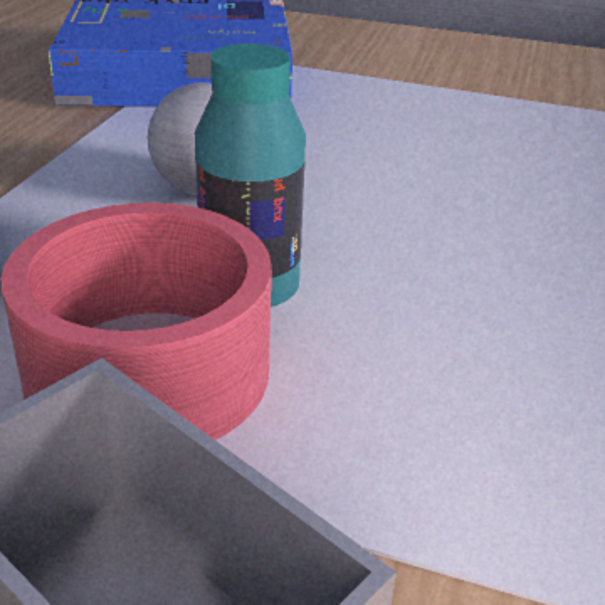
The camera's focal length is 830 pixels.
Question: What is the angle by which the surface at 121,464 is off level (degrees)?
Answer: 90

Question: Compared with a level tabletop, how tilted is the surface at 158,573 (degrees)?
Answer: 0

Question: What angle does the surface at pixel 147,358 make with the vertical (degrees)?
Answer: 0

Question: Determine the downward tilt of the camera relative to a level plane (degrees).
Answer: 35

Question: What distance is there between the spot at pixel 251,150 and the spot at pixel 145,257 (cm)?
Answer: 6

